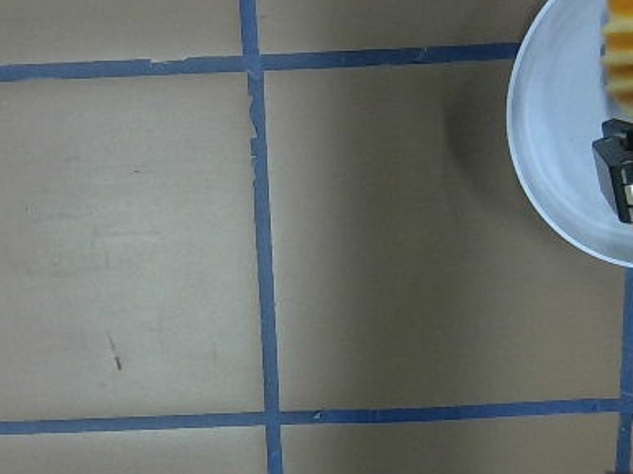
Distance (the point at (450,9), the point at (364,199)) (cm):
13
line length the point at (468,345) to the point at (202,460) (cm):
20
the point at (202,460) z distance from camera (cm):
53
dist the point at (238,189) to the point at (494,217) (cm):
17
the point at (238,189) range from camera (cm):
48
the point at (364,199) distance from viewpoint (cm):
49
estimated depth of the point at (195,268) (cm):
50
